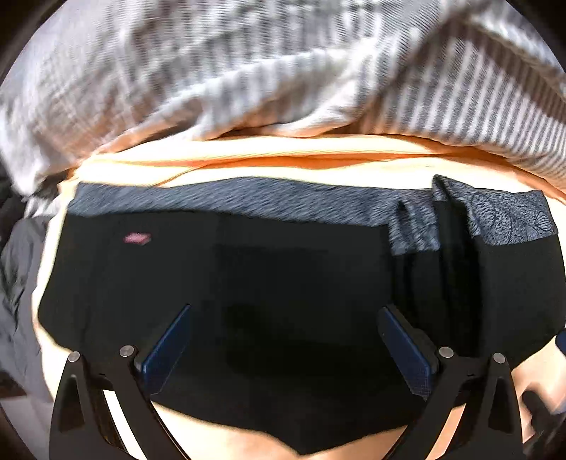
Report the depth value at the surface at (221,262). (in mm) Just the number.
166
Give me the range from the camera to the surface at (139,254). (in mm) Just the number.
172
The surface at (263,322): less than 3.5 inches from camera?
No.
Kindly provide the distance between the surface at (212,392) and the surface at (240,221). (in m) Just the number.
0.137
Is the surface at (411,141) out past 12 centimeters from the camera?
Yes.
